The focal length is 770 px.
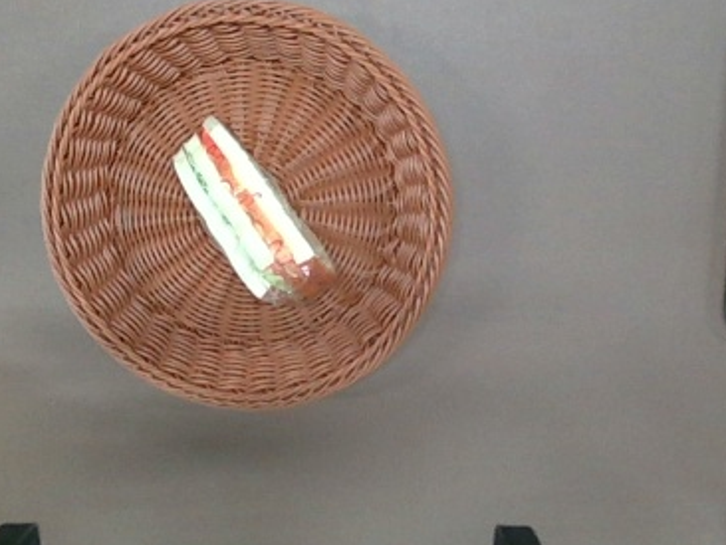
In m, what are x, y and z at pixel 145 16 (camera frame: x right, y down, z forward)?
(-0.161, -0.189, 0.566)

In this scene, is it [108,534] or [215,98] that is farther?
[108,534]

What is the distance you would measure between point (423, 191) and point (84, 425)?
33.8 centimetres

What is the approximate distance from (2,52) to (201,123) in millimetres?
160

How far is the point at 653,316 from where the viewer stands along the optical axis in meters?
0.63

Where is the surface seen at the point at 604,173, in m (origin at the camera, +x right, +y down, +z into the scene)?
(0.186, -0.076, 0.605)

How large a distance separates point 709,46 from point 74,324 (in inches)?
21.06

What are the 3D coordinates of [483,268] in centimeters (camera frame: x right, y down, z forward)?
(9.4, -0.3, 61.5)

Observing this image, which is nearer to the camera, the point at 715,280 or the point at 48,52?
the point at 48,52

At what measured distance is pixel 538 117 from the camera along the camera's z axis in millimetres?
594

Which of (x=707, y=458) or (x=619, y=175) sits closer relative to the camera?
(x=619, y=175)

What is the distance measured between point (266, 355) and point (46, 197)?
0.20 meters

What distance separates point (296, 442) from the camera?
0.64 metres

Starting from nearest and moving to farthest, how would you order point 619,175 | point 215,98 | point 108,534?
point 215,98 → point 619,175 → point 108,534

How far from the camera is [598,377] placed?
0.64 metres

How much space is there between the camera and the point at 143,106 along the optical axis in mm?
565

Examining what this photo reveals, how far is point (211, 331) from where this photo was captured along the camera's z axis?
1.970ft

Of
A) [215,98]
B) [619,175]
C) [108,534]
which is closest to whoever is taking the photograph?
[215,98]

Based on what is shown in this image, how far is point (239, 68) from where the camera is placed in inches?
22.19

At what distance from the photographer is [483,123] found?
59.3cm

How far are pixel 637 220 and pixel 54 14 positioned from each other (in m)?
0.47

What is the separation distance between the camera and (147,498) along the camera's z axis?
2.101 ft

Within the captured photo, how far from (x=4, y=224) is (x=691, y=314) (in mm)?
551
